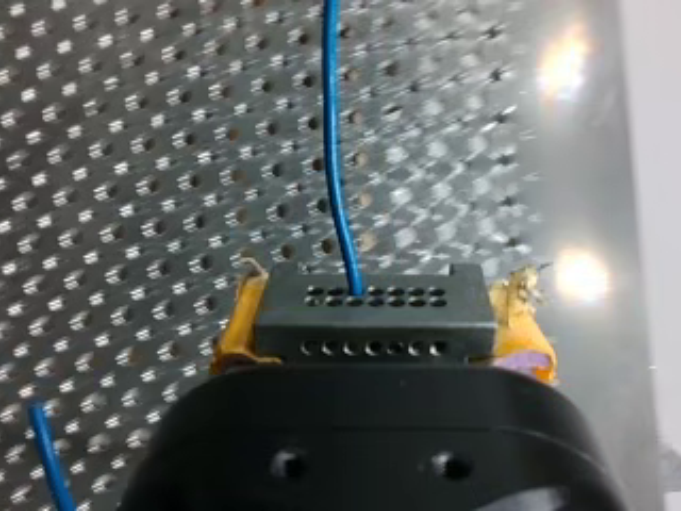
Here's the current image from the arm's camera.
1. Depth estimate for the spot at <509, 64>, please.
That's 30 centimetres.
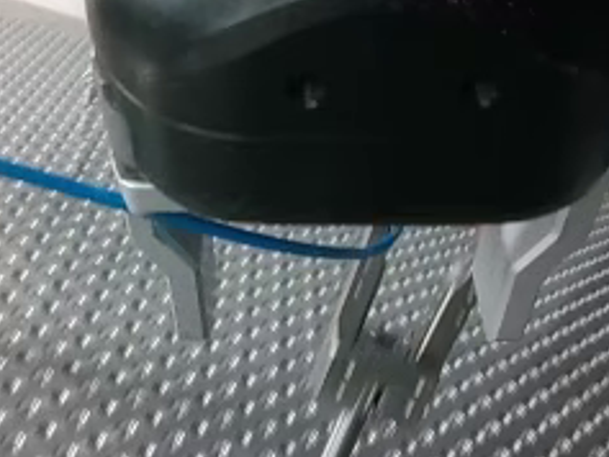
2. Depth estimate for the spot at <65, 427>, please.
That's 31 centimetres.
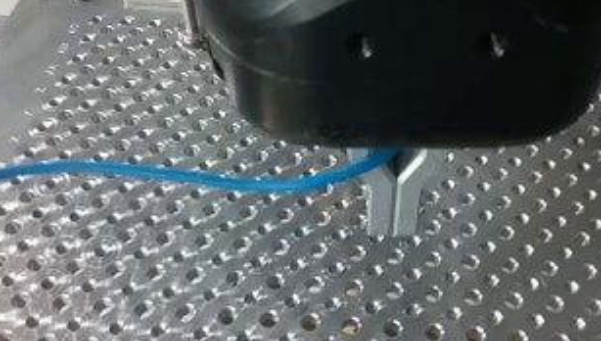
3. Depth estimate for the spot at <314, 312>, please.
That's 29 centimetres.
